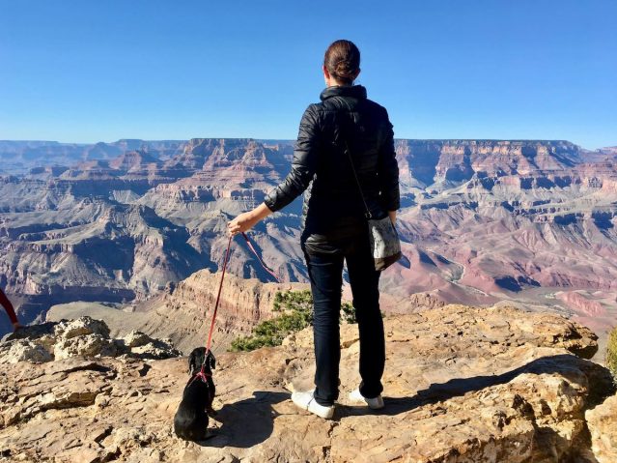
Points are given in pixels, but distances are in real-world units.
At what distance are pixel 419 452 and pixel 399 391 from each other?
1.47m

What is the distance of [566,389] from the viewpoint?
4063mm

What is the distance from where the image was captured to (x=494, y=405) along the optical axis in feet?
12.5

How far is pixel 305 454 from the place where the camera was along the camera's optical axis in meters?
3.46

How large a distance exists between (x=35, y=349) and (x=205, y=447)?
21.3 feet

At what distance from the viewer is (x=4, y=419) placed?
4.75 metres

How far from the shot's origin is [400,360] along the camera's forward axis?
18.4 ft

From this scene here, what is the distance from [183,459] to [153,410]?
1.25 metres

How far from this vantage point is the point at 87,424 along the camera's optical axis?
4.33 m

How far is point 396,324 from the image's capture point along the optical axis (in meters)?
7.70

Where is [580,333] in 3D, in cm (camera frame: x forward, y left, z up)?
(627, -414, -155)

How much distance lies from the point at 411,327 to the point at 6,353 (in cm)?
784

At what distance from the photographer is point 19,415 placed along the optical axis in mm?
4786

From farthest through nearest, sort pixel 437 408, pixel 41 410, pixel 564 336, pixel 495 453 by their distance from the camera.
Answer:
1. pixel 564 336
2. pixel 41 410
3. pixel 437 408
4. pixel 495 453

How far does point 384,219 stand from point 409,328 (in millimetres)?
4306

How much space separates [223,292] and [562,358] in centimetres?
5488

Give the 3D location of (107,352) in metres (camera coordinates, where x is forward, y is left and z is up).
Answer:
(8.67, 4.21, -2.53)

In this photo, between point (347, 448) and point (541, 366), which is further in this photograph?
point (541, 366)

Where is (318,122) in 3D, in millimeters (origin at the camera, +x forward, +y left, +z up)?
(3326, -78, 880)

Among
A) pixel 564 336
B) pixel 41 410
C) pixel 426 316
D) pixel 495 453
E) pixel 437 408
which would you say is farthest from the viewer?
pixel 426 316

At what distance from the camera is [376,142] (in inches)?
139

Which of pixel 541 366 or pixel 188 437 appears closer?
pixel 188 437

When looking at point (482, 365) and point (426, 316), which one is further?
point (426, 316)
